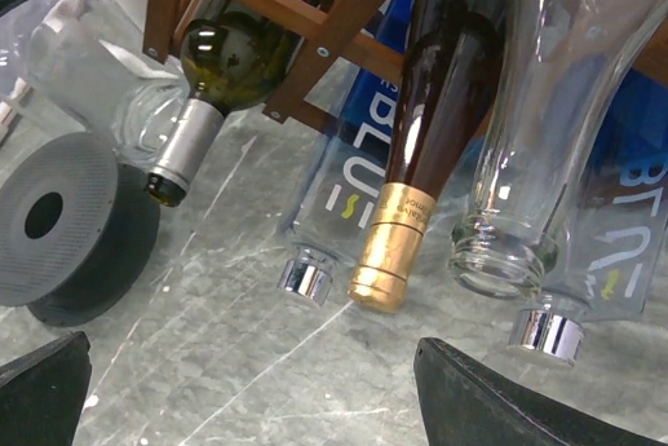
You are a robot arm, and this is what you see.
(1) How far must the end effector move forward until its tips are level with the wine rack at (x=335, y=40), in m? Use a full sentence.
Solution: Only counting the approach direction, the wine rack at (x=335, y=40) is forward of the fingertip plane by 0.235 m.
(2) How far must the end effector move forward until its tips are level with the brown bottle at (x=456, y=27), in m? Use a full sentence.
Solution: Only counting the approach direction, the brown bottle at (x=456, y=27) is forward of the fingertip plane by 0.210 m.
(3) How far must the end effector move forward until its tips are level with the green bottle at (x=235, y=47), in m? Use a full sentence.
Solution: Only counting the approach direction, the green bottle at (x=235, y=47) is forward of the fingertip plane by 0.267 m.
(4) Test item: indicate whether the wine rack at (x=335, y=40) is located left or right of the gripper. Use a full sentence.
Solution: From the hand's current position, the wine rack at (x=335, y=40) is to the right.
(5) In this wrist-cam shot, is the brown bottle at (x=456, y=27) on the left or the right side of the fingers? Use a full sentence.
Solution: To bring the tool in line with the brown bottle at (x=456, y=27), nudge it right.
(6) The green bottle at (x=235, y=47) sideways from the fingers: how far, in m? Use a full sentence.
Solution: Relative to the jaws, the side-to-side position of the green bottle at (x=235, y=47) is 0.018 m left.
